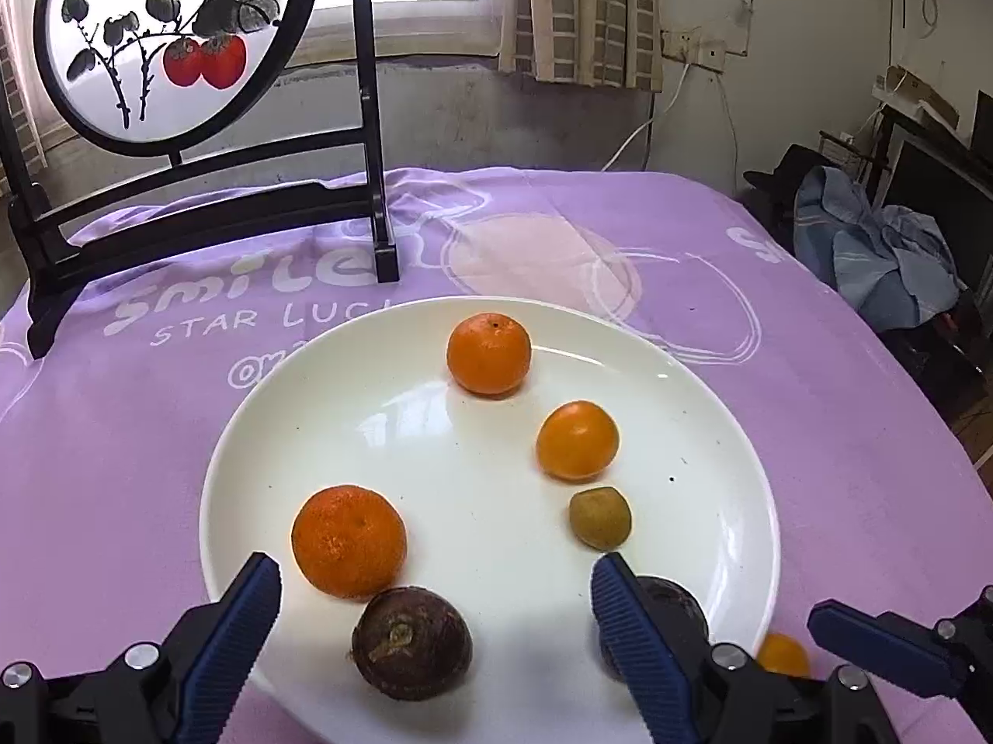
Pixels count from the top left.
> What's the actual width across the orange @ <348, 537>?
1.7 inches.
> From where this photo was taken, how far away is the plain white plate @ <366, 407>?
10.0 inches.
